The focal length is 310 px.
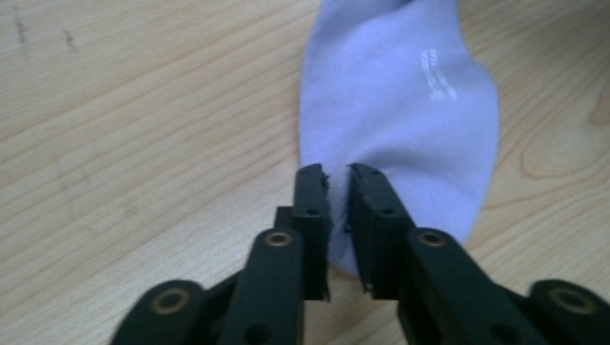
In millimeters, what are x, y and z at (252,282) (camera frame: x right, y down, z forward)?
(-10, 20, 58)

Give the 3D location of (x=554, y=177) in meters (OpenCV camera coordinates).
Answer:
(0.102, 0.002, 0.126)

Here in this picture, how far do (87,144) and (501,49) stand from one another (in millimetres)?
197

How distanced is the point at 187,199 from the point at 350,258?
6.9 centimetres

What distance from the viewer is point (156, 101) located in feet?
0.467

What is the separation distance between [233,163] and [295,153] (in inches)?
1.03

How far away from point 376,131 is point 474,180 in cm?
3.6

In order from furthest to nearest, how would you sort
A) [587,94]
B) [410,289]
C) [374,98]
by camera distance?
[587,94], [374,98], [410,289]

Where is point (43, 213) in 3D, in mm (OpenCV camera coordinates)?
(-104, 16, 123)

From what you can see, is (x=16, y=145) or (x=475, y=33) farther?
(x=475, y=33)

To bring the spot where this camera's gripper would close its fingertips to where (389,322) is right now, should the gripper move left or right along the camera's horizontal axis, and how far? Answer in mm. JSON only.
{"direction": "right", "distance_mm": 19}

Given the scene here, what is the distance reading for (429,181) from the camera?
104 millimetres

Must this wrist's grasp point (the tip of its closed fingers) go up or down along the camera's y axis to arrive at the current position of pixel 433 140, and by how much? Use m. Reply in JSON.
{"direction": "up", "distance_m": 0.018}

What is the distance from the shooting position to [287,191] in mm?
125

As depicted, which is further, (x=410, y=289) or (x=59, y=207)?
(x=59, y=207)

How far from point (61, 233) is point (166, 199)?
0.041 metres

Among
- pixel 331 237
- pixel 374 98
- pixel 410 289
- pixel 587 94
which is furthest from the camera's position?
pixel 587 94

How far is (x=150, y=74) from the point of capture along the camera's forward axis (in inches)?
5.82

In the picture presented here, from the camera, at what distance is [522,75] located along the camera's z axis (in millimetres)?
145

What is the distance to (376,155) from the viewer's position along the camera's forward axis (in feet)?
0.341

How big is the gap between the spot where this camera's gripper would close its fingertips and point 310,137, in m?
0.022

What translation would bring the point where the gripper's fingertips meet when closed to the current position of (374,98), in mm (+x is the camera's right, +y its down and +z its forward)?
(17, -36, 7)

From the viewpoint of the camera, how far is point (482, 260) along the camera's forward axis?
0.115 meters

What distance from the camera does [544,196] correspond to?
4.86 inches

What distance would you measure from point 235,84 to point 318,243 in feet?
0.319

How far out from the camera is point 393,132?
10.6cm

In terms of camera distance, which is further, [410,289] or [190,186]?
[190,186]
